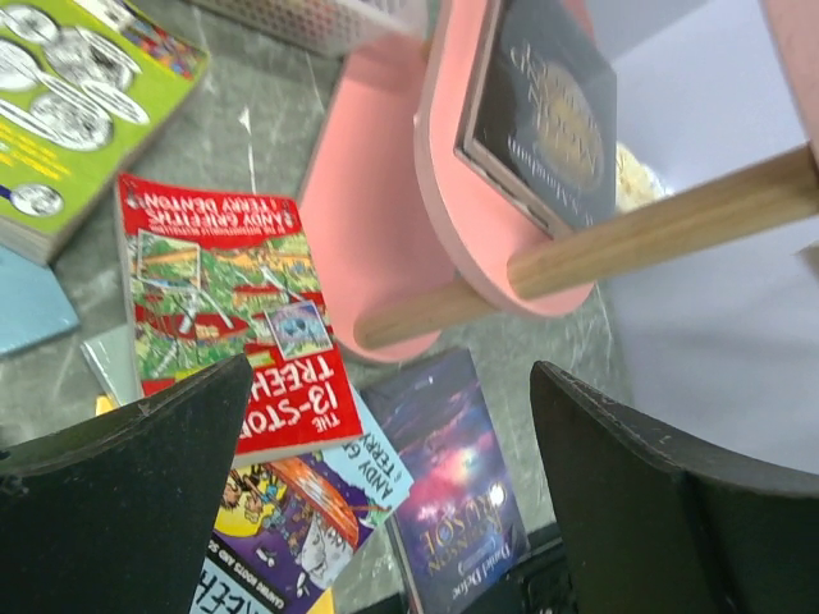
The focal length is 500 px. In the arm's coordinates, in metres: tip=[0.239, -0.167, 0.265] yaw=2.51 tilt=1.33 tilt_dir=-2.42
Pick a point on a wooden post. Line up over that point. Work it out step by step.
Wooden post: at (774, 192)
Going straight down, the gripper lands at: (161, 432)
Error right in the image ~ 0.133 m
Error up in the image ~ 0.082 m
Image right, in the arm's axes = (cos(yaw), sin(yaw)) = (cos(2.51), sin(2.51)) = (-0.807, 0.590)
Image up, in the arm's axes = (-sin(yaw), cos(yaw)) = (-0.590, -0.807)
Move = error right * image right + error up * image up = 0.133 * (-0.807, 0.590) + 0.082 * (-0.590, -0.807) = (-0.156, 0.012) m
Target = tip + move = (0.239, -0.167) + (-0.156, 0.012) = (0.083, -0.155) m
Distance to move = sqrt((-0.156)**2 + 0.012**2) = 0.156 m
Lined up before the move (within 0.02 m)? 0.156 >= 0.02, so no
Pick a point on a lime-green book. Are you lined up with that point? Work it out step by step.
Lime-green book: at (95, 77)
Going straight down, the gripper lands at: (161, 432)
Error right in the image ~ -0.084 m
Error up in the image ~ 0.220 m
Image right, in the arm's axes = (cos(yaw), sin(yaw)) = (cos(2.51), sin(2.51)) = (-0.807, 0.590)
Image up, in the arm's axes = (-sin(yaw), cos(yaw)) = (-0.590, -0.807)
Move = error right * image right + error up * image up = -0.084 * (-0.807, 0.590) + 0.220 * (-0.590, -0.807) = (-0.062, -0.227) m
Target = tip + move = (0.239, -0.167) + (-0.062, -0.227) = (0.177, -0.394) m
Distance to move = sqrt((-0.062)**2 + (-0.227)**2) = 0.235 m
Lined up (within 0.02 m)? 0.235 >= 0.02, so no
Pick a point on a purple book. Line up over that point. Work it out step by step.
Purple book: at (458, 534)
Going straight down, the gripper lands at: (161, 432)
Error right in the image ~ 0.273 m
Error up in the image ~ -0.064 m
Image right, in the arm's axes = (cos(yaw), sin(yaw)) = (cos(2.51), sin(2.51)) = (-0.807, 0.590)
Image up, in the arm's axes = (-sin(yaw), cos(yaw)) = (-0.590, -0.807)
Move = error right * image right + error up * image up = 0.273 * (-0.807, 0.590) + (-0.064) * (-0.590, -0.807) = (-0.183, 0.213) m
Target = tip + move = (0.239, -0.167) + (-0.183, 0.213) = (0.056, 0.046) m
Distance to move = sqrt((-0.183)**2 + 0.213**2) = 0.281 m
Lined up before the move (within 0.02 m)? 0.281 >= 0.02, so no
